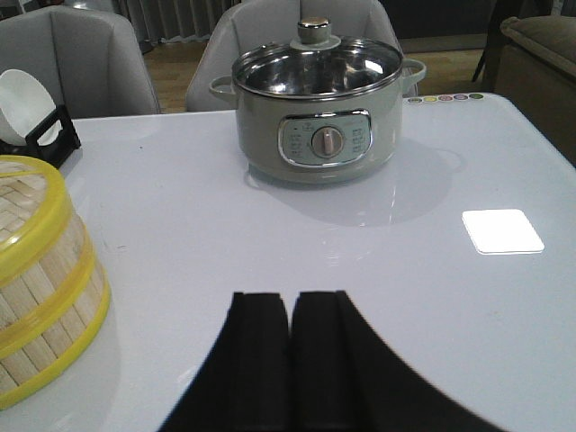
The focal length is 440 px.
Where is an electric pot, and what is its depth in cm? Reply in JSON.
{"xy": [317, 99], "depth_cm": 53.1}
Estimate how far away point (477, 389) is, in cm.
36.8
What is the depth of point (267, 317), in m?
0.103
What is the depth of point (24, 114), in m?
0.705
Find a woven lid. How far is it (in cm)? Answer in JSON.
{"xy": [34, 200], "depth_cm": 39.2}
